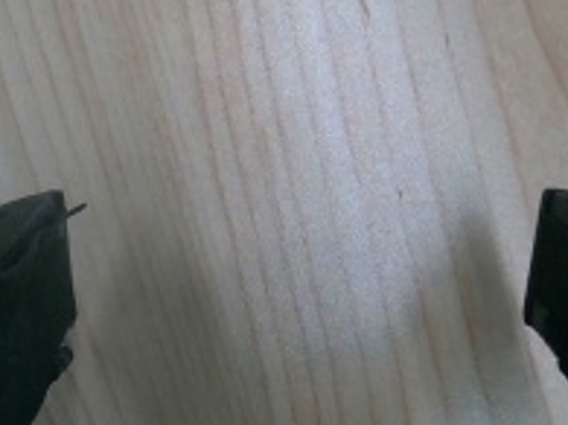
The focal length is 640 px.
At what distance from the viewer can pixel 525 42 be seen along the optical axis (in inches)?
4.81

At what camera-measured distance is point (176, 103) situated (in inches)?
4.51

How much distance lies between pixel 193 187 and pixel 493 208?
55 mm

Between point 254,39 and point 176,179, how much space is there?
0.098 feet

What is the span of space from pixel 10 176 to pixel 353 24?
6.9cm

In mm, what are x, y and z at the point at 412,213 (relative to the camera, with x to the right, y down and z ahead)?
(23, 0, 117)

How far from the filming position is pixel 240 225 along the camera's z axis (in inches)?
4.47

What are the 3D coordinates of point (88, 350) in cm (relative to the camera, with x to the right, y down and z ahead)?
(-3.4, 2.4, 10.9)

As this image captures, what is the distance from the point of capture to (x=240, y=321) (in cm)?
11.2

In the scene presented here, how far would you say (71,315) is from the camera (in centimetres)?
10.0

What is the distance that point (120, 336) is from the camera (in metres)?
0.110

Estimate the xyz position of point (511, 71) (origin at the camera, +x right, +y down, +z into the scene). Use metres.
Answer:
(0.043, -0.027, 0.121)

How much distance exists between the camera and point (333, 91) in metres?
0.118

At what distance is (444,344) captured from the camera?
0.115 m

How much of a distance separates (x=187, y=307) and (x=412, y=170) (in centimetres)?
4.8

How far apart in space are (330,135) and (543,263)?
0.043 metres

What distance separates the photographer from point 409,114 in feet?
0.389

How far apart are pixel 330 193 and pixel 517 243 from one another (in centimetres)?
3.5
